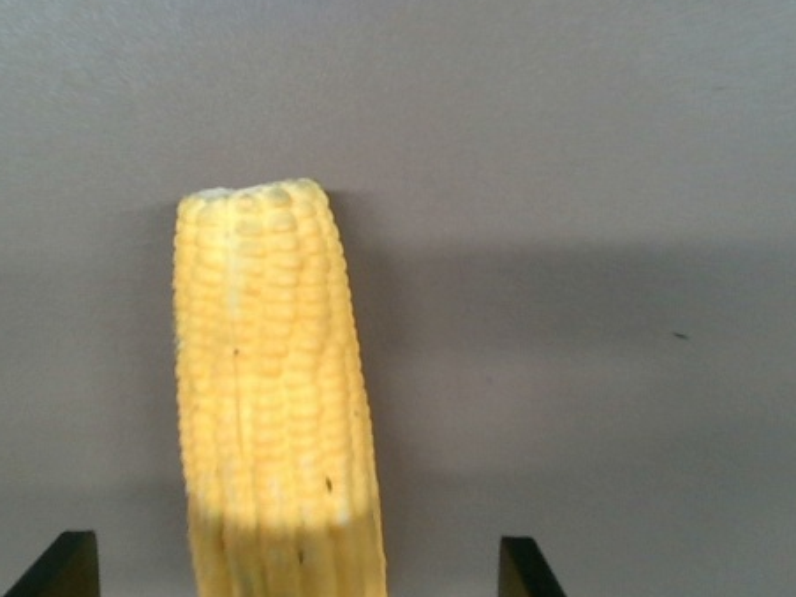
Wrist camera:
Which way is the corn from the fingertips, left or right, and how far, in inches? Answer in a sentence.
In the left-right direction, the corn is displaced from the claw by 0.3 in left.
up or down, tool frame, gripper line to the corn, how far
I need it in inches. Answer in a sentence.
For the arm to point straight at the corn, its up/down shift in the gripper's own frame is 1.5 in up.
